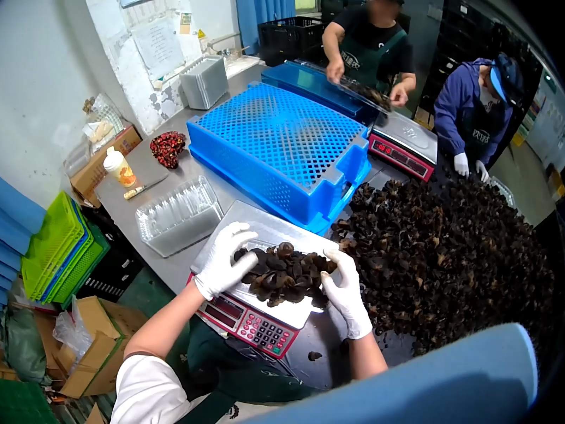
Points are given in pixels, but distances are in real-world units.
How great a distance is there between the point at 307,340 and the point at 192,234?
1.387ft

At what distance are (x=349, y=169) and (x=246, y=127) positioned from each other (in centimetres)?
34.7

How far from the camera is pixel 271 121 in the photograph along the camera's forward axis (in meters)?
0.642

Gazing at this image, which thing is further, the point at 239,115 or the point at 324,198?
the point at 239,115

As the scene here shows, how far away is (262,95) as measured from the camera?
0.727 meters

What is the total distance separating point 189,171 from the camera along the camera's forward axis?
762 millimetres

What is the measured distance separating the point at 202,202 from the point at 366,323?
1.627 feet

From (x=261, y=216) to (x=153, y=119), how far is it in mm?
798

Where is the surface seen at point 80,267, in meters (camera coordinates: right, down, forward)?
(-1.140, 0.324, 0.806)

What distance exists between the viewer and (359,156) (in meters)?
0.611

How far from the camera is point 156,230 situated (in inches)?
20.19

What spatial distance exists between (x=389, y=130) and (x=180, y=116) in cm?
98.2

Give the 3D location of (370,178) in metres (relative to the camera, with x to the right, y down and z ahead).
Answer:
(0.329, -0.124, 0.753)

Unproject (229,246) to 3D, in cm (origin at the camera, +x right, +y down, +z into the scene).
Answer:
(-9.3, 6.1, 37.0)

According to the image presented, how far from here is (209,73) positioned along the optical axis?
2.774ft

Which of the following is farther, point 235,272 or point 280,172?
point 280,172

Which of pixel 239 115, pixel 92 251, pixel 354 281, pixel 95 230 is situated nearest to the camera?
pixel 354 281

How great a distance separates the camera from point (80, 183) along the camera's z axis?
71.8cm

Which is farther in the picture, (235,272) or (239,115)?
(239,115)

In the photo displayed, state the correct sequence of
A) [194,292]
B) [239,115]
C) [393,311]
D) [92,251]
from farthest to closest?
[92,251]
[239,115]
[393,311]
[194,292]

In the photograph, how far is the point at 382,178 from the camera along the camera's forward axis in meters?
0.747

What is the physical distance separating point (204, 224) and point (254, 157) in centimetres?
22.8

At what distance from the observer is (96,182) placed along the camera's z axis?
775 mm
